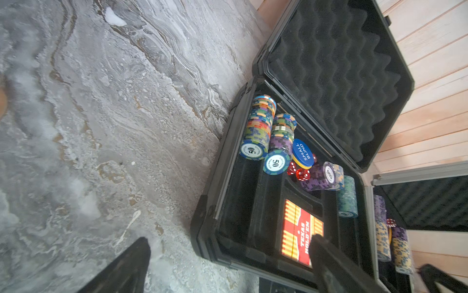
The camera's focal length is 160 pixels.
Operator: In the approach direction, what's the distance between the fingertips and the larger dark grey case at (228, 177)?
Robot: Around 6.3cm forward.
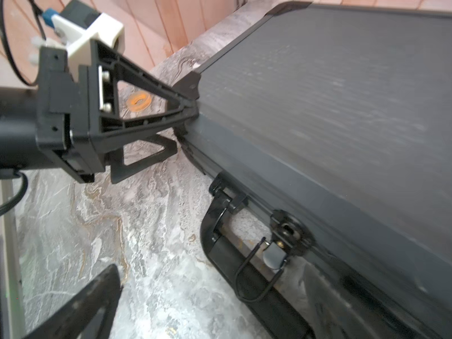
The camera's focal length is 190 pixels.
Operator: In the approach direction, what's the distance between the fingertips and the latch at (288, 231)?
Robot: Around 4.0cm forward.
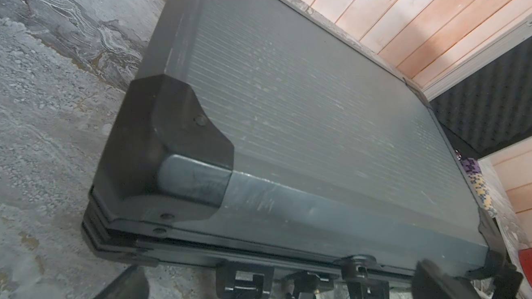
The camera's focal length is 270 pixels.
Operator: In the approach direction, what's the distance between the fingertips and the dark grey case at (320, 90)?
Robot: Around 14.2cm forward.
